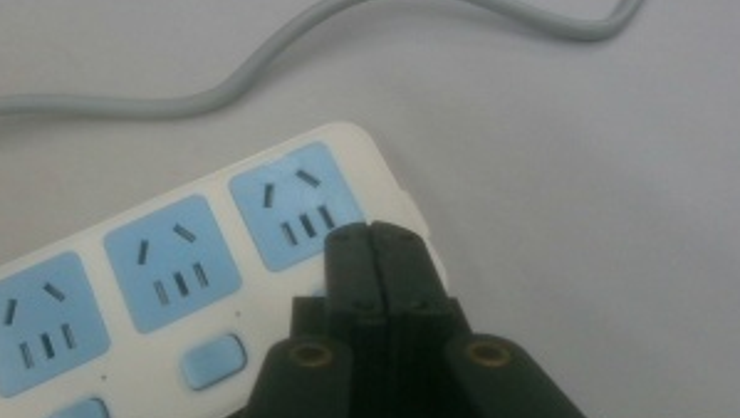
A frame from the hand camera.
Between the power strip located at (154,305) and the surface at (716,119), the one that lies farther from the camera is the surface at (716,119).
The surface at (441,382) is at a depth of 75 mm.
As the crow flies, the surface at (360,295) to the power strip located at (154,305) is 93 mm.
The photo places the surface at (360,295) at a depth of 87 mm.
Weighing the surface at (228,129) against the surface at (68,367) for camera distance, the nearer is the surface at (68,367).
